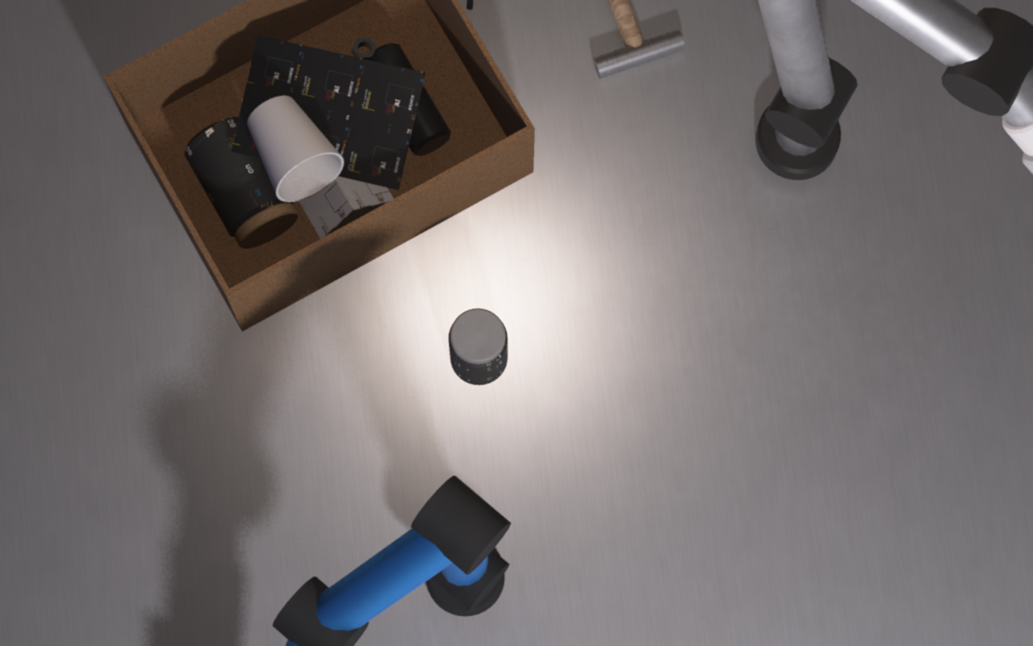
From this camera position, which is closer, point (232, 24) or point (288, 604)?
point (288, 604)

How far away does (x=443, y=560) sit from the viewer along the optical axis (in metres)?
2.618

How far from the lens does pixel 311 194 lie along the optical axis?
2954mm

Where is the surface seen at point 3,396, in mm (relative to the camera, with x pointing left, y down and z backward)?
(607, 86, -3024)

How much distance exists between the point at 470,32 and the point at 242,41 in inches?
11.34

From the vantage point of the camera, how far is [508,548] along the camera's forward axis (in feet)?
9.783

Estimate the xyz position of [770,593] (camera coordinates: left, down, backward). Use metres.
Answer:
(-0.295, 0.315, -2.970)

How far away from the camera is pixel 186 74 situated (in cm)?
305.0

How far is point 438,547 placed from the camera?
260.6cm

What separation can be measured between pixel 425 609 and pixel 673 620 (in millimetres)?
288

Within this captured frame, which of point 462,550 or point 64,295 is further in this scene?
point 64,295

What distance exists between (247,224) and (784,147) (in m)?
0.645

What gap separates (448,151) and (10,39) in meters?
0.555

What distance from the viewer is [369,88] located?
296.6 cm

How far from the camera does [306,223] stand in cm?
307.2

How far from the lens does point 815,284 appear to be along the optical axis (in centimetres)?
305.9
